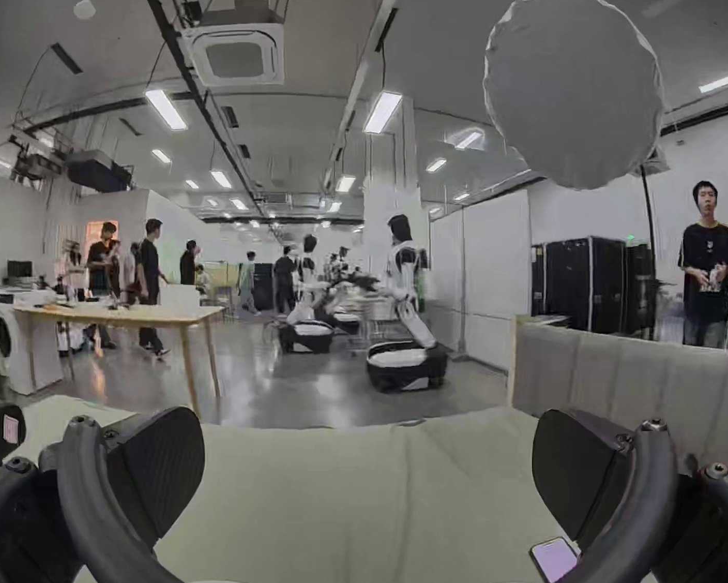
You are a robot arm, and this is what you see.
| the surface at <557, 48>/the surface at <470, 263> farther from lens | The surface at <470, 263>. |
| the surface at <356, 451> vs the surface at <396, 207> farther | The surface at <396, 207>. |
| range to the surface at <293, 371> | 3.08 metres. |
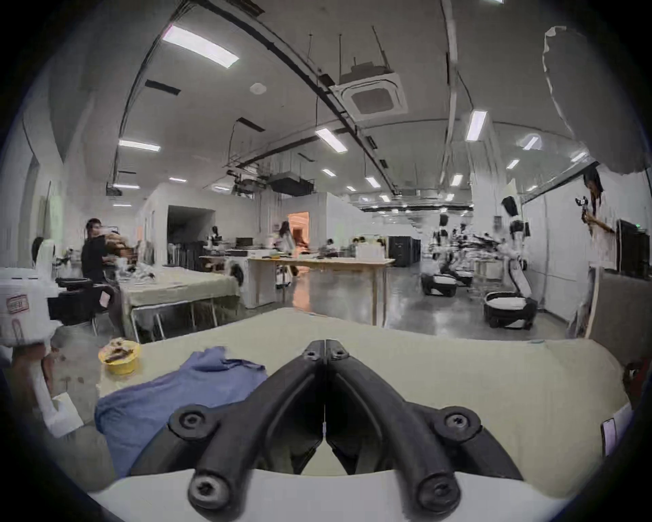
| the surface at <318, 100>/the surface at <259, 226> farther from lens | The surface at <259, 226>. |
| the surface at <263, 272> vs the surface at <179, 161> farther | The surface at <179, 161>. |
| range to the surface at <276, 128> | 5.72 metres. |
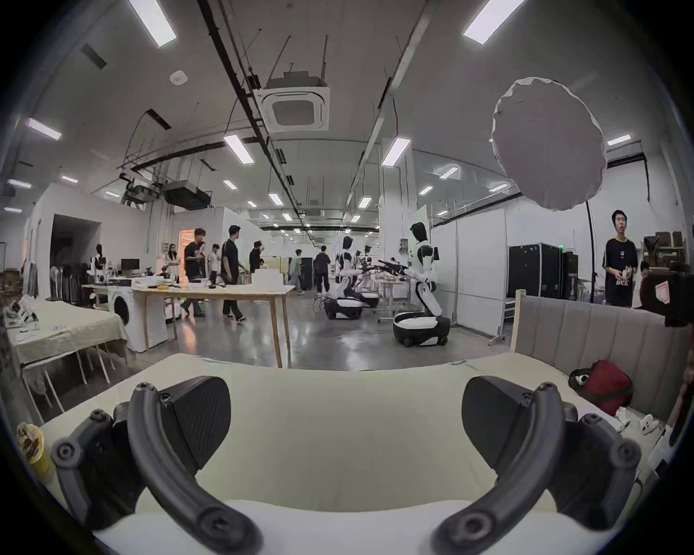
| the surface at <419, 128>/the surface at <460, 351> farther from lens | The surface at <419, 128>. |
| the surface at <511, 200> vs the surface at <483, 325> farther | The surface at <511, 200>. |
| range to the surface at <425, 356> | 2.04 metres. |
